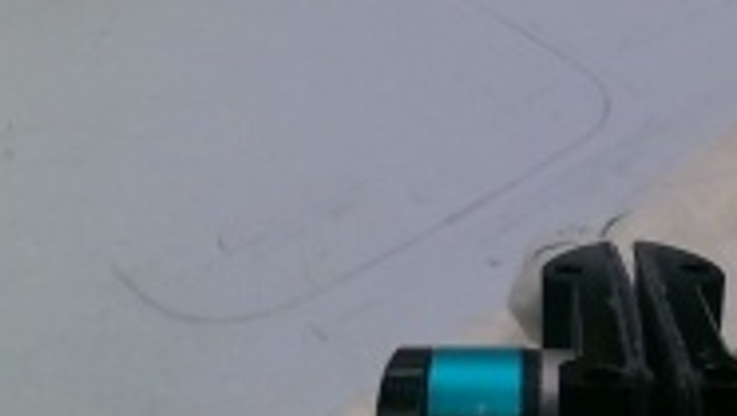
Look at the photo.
In terms of distance to the camera, which is greater: the spot at pixel x=600, y=394 or the spot at pixel x=81, y=322?
Answer: Comparing the spot at pixel x=600, y=394 with the spot at pixel x=81, y=322, the object at greater depth is the spot at pixel x=81, y=322.
In terms of distance to the camera, which is greater: the spot at pixel x=29, y=295 or the spot at pixel x=616, y=330?
Answer: Comparing the spot at pixel x=29, y=295 with the spot at pixel x=616, y=330, the object at greater depth is the spot at pixel x=29, y=295.
In terms of distance to the camera, which is greater: the spot at pixel x=211, y=378 or the spot at pixel x=350, y=239?
Answer: Comparing the spot at pixel x=211, y=378 with the spot at pixel x=350, y=239, the object at greater depth is the spot at pixel x=350, y=239.
From where this photo was taken, how far away is the spot at pixel x=13, y=322 in cm? No need to be exact.
Answer: As far as I can tell, the spot at pixel x=13, y=322 is 20 centimeters from the camera.
